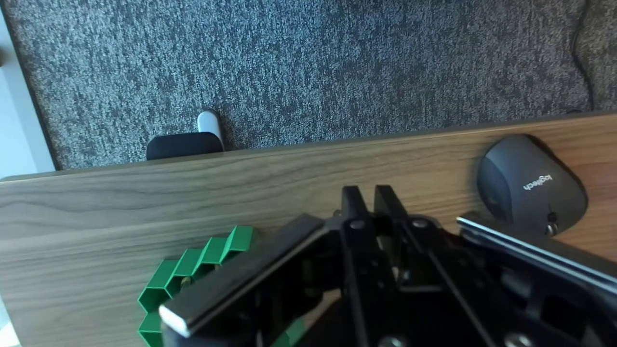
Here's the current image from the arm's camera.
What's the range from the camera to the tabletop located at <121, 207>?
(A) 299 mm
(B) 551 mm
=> (A)
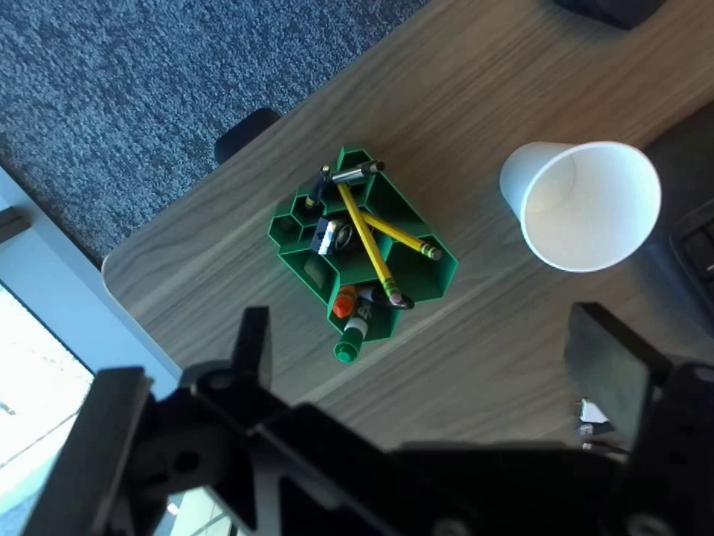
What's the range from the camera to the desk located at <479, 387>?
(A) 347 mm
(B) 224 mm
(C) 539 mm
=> (C)
